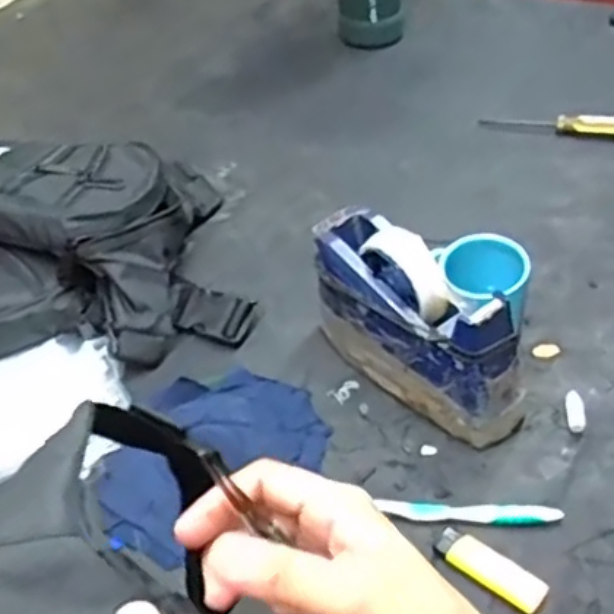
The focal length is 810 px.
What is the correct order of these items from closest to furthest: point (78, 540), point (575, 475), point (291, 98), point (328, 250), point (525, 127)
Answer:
1. point (78, 540)
2. point (575, 475)
3. point (328, 250)
4. point (525, 127)
5. point (291, 98)

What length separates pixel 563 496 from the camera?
22.97 inches

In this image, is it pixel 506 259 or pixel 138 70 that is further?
pixel 138 70

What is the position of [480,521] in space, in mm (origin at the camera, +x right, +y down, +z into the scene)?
(124, 153, 573)

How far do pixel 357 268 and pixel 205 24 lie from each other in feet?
2.499

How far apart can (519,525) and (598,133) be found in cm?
54.4

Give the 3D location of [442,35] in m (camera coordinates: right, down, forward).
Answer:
(0.192, -0.383, 1.137)

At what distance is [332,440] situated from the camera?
65.5 centimetres

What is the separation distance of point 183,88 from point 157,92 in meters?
0.035

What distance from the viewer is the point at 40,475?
1.086 feet

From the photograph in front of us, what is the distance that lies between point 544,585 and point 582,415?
15.1 centimetres

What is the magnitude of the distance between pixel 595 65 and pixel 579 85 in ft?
0.213

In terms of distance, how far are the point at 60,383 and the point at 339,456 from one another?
0.255 meters

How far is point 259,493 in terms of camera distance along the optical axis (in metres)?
0.340

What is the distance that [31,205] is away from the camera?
0.746 m

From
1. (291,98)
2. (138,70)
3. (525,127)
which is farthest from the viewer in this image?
(138,70)

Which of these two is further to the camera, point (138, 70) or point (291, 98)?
point (138, 70)

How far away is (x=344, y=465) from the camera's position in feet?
2.088

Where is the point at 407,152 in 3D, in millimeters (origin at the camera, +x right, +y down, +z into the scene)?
(115, -176, 923)

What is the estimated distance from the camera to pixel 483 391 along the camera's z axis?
23.56 inches

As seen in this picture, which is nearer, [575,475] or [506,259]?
[575,475]

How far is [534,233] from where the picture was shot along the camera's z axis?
793 mm

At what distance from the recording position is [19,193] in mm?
753
